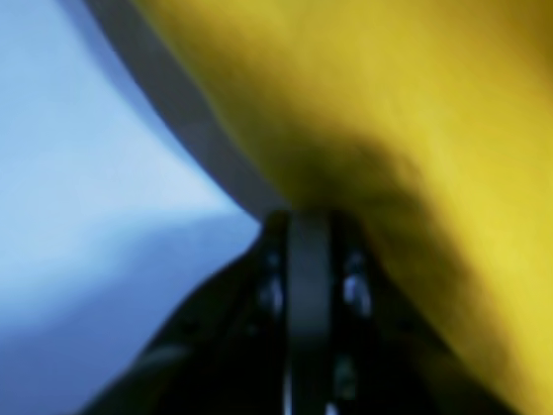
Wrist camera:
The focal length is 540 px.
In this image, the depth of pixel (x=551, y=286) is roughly 11.8 cm.
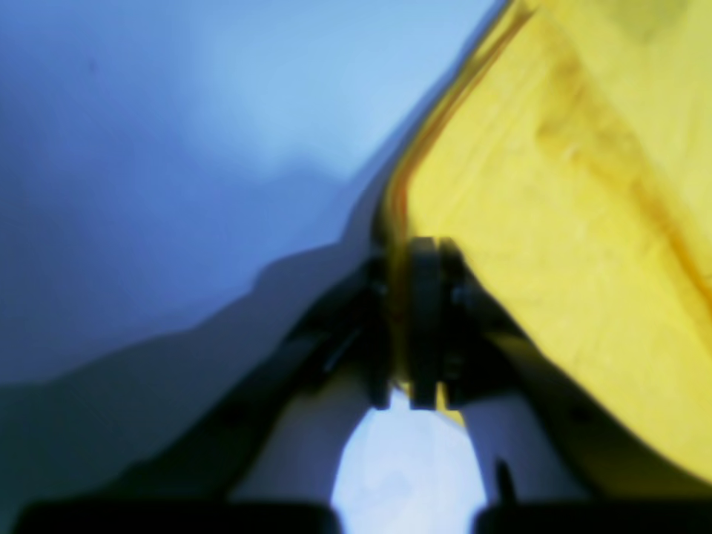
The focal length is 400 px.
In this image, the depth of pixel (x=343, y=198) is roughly 12.8 cm.
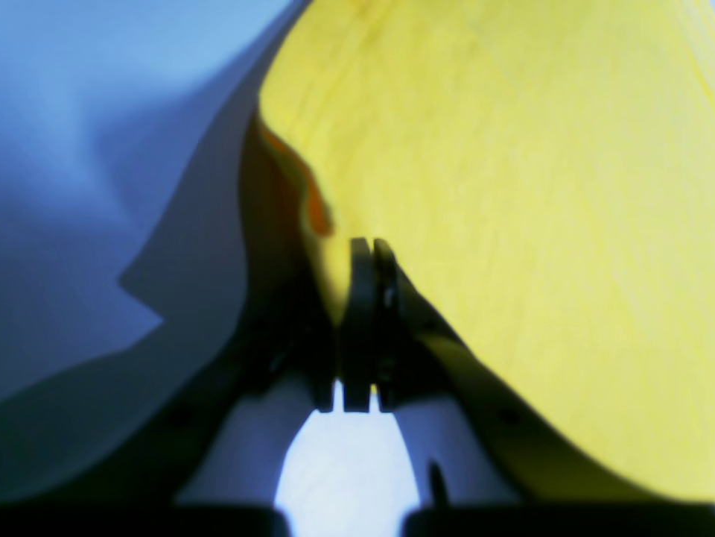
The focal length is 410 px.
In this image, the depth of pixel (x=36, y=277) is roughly 8.3 cm.
